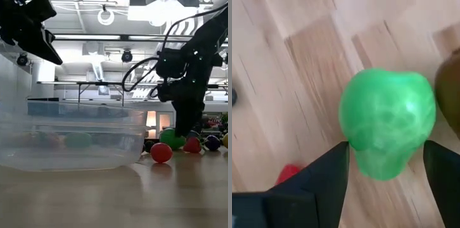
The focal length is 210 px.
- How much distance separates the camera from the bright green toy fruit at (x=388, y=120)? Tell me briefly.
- Roughly 98 millimeters from the viewpoint.
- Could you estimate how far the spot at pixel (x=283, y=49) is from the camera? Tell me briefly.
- I'd say 149 millimeters.
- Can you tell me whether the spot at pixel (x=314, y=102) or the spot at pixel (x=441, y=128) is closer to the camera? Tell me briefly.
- The closer one is the spot at pixel (x=441, y=128).
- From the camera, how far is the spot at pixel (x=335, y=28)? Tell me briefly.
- Approximately 137 millimeters.
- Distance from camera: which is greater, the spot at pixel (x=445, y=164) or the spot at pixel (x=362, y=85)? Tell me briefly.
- The spot at pixel (x=362, y=85) is the more distant one.
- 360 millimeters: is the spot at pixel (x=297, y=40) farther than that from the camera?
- No.
